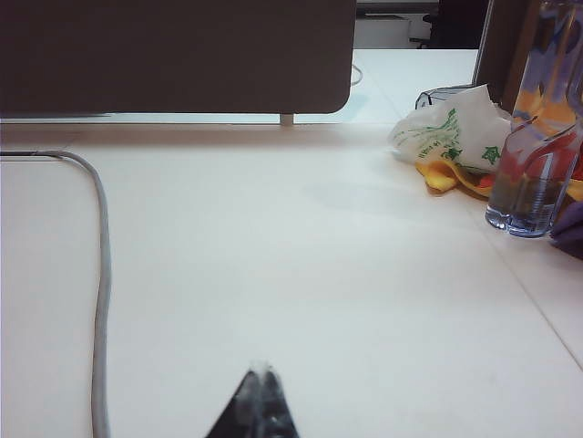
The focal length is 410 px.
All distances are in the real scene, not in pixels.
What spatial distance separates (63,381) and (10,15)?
22.50 inches

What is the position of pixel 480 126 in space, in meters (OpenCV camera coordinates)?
(0.202, -0.100, 0.458)

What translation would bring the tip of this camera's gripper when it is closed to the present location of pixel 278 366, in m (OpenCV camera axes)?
(-0.003, 0.062, 0.181)

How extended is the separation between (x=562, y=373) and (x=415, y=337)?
9.5 centimetres

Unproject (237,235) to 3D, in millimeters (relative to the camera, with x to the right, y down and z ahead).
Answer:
(-59, 18, 411)

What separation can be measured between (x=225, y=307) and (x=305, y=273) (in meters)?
0.08

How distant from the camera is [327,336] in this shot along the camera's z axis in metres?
0.30

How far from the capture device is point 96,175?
20.54 inches

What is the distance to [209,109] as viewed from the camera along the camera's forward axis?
67.4 centimetres

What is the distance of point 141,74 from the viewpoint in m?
0.64

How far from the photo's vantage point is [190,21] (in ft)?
1.97

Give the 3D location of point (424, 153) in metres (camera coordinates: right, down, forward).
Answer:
(0.164, -0.082, 0.531)

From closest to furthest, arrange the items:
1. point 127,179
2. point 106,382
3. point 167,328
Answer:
point 106,382 < point 167,328 < point 127,179

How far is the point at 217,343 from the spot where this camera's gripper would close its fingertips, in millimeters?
209

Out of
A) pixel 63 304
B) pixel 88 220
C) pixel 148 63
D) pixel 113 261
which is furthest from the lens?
pixel 148 63

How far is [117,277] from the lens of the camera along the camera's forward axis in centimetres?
35.4

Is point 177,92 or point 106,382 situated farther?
point 177,92

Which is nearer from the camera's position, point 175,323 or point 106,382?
point 106,382

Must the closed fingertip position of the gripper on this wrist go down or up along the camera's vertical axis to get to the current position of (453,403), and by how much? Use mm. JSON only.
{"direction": "down", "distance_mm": 76}

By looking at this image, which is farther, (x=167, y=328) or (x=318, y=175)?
(x=318, y=175)

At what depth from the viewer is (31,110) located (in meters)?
0.67

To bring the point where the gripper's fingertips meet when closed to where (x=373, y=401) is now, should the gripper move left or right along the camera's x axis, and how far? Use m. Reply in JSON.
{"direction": "right", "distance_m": 0.056}

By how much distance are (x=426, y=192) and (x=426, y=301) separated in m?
0.20

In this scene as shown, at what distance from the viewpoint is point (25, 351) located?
0.28m

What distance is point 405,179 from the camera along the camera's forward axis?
527 millimetres

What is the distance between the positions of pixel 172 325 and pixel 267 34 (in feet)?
1.53

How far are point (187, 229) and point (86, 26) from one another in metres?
0.39
